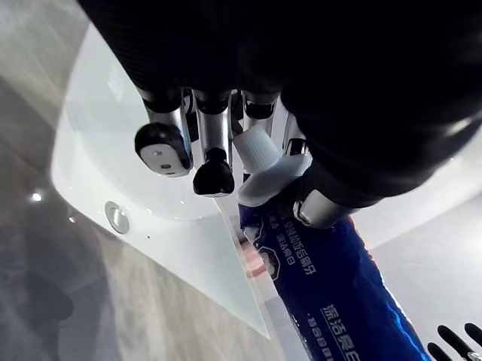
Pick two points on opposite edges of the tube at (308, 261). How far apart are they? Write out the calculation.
Physical size ≈ 4.0 cm
Edges: (273, 282), (357, 234)
Size in pixels = √((357 - 273)² + (282 - 234)²) = 97 px
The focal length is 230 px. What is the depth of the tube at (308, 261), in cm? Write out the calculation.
Depth = focal length · physical size / size in pixels = 230 · 4.0 / 97 = 9.5 cm
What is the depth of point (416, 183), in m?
0.063
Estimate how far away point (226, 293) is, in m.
0.193
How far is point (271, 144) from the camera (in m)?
0.117
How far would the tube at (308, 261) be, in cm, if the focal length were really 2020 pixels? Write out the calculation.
Depth = focal length · physical size / size in pixels = 2020 · 4.0 / 97 = 83.3 cm
